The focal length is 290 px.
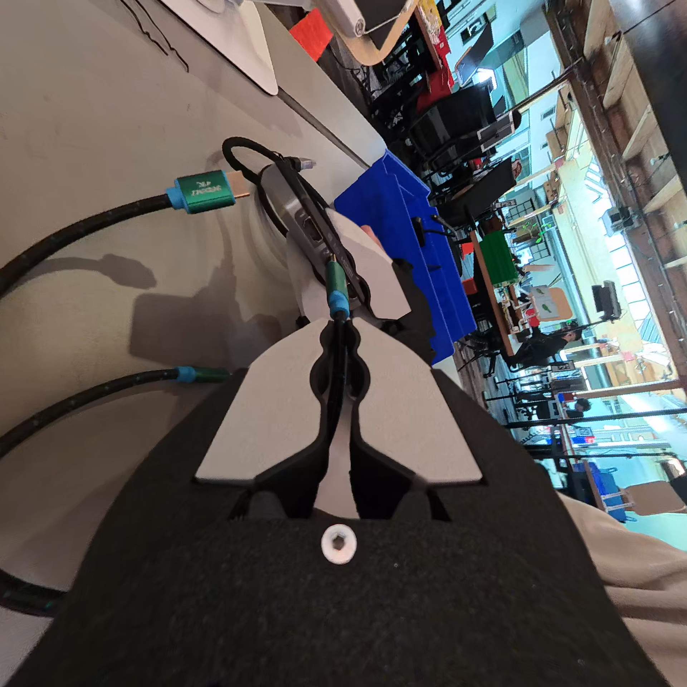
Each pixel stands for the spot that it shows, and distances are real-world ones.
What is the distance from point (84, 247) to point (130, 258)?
0.02 meters

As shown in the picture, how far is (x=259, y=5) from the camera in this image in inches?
16.47

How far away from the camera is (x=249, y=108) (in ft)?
1.10

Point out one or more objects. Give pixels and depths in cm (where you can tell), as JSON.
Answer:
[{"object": "white mat", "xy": [241, 48], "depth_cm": 34.8}, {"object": "blue bin", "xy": [405, 208]}, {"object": "switch", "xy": [297, 212], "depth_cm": 14.3}, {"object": "black braided HDMI cable", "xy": [336, 386]}]

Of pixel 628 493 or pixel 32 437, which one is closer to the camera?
pixel 32 437

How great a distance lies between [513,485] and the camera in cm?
6.2

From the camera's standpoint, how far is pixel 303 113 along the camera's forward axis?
440 millimetres

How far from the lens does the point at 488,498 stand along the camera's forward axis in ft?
0.20

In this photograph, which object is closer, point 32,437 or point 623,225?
point 32,437

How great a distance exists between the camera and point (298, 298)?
200 millimetres

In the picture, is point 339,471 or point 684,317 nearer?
point 339,471

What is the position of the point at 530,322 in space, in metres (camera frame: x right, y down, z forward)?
(1.860, -0.205, 2.867)

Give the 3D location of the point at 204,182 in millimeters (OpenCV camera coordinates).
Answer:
(-78, -90, 161)

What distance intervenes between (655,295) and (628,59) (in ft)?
11.40

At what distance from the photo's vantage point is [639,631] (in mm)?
253

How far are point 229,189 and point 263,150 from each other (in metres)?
0.18

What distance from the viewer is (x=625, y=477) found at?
8.852 feet

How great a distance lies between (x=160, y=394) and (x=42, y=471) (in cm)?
5.9
